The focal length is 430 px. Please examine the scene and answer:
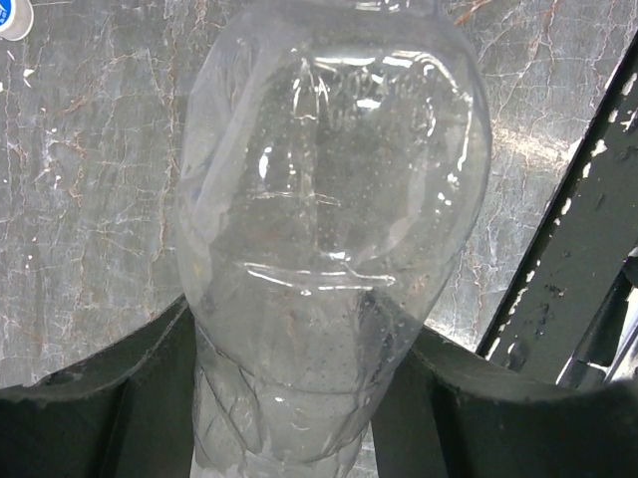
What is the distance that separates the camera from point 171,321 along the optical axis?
0.344 feet

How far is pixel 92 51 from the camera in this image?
0.27 m

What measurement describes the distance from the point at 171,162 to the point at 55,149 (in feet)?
0.28

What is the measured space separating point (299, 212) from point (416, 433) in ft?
0.16

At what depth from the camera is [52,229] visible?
11.09 inches

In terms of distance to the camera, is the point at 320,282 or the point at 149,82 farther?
the point at 149,82

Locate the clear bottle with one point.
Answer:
(331,179)

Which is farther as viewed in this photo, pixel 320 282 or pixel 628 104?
pixel 628 104

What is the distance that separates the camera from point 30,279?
288 millimetres

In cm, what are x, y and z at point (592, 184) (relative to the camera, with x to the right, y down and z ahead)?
(14.2, -2.8, 23.3)

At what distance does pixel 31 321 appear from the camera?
0.956 feet

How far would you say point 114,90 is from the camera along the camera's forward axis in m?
0.27

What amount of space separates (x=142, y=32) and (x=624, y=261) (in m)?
0.30

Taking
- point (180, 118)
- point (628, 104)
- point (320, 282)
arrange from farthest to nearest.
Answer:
point (180, 118)
point (628, 104)
point (320, 282)

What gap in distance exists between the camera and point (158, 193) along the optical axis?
0.27 m

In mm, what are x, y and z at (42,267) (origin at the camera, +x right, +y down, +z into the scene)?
(-192, 20, 286)

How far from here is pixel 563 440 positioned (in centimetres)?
4.8

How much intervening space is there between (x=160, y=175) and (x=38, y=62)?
115 millimetres
